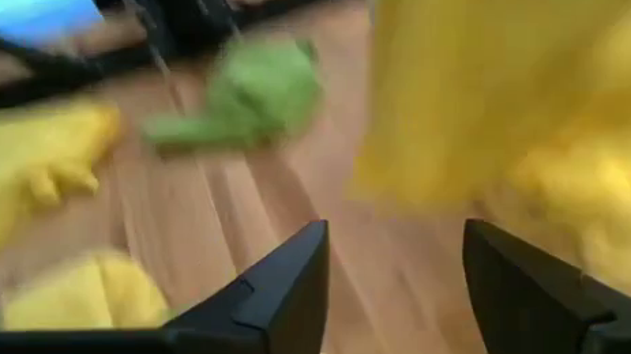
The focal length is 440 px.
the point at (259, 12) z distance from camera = 65.5 cm
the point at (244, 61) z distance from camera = 54.2 cm
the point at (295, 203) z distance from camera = 44.7 cm
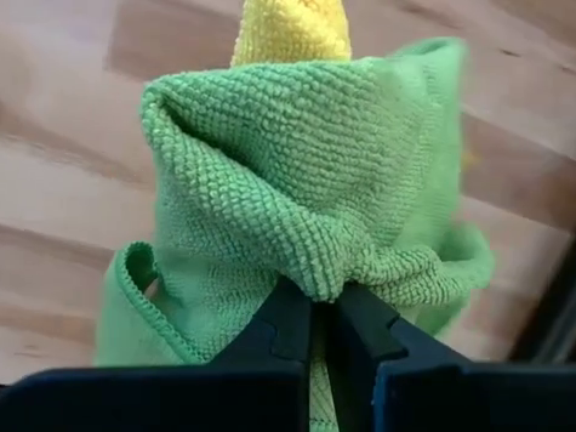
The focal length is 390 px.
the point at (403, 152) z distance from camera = 10.2 cm
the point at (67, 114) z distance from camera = 18.3 cm
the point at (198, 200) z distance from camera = 8.7 cm
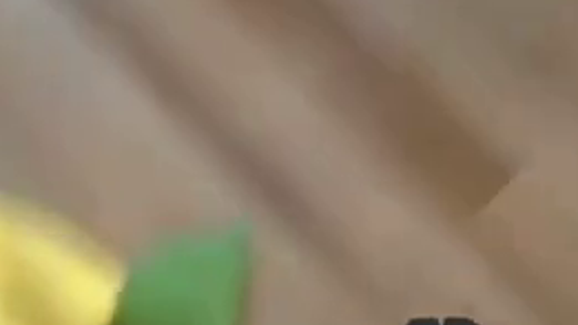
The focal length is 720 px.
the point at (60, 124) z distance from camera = 33.3 cm
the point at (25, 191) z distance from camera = 32.9 cm
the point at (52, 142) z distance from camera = 33.2 cm
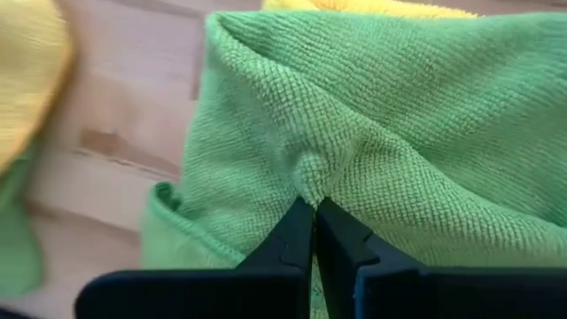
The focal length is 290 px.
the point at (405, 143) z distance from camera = 11.1 cm
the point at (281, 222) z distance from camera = 8.1 cm
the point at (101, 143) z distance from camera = 16.4 cm
